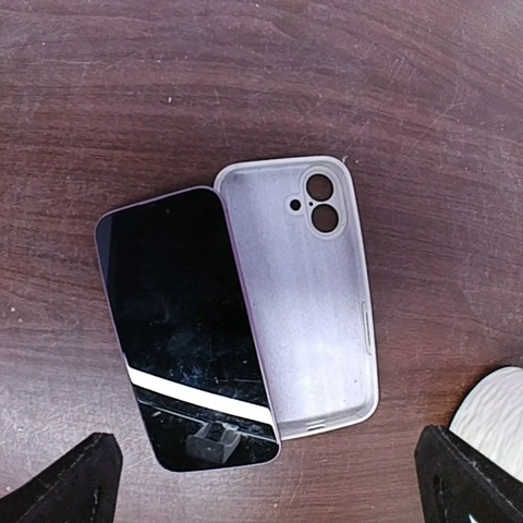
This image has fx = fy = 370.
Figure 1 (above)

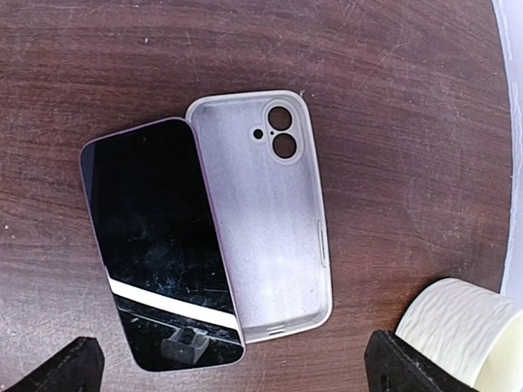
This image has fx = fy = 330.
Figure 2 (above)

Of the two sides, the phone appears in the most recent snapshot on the left.
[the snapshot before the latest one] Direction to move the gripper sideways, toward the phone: left.
